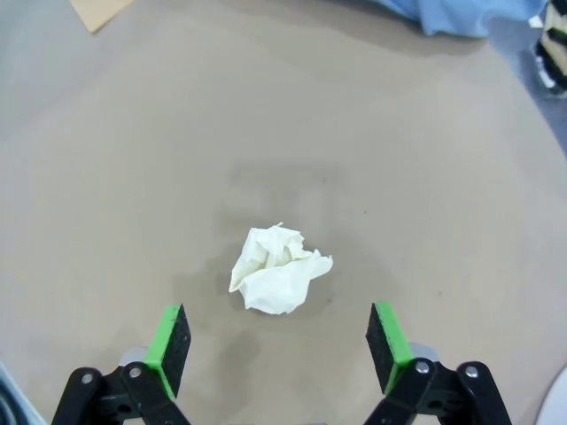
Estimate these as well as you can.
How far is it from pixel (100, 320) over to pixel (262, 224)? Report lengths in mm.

156 mm

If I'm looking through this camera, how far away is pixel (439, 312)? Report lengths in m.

0.227 m

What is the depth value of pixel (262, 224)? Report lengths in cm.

22.6 cm

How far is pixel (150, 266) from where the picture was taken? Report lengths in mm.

225 mm

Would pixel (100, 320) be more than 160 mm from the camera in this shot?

yes

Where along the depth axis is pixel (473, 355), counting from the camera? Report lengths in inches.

9.0 in

